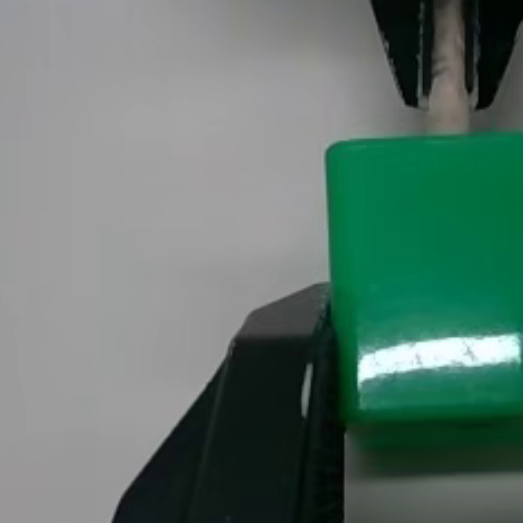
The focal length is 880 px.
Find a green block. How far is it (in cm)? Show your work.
Location: (477, 309)
Edge pixels: (469, 137), (482, 416)
Size in pixels = sqrt((482 - 469)^2 + (416 - 137)^2) = 279 px
Physical size ≈ 2.7 cm
Depth = focal length * physical size / size in pixels = 880 * 2.7 / 279 = 8.5 cm
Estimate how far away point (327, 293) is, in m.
0.093
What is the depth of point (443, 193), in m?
0.087
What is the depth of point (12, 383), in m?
0.107
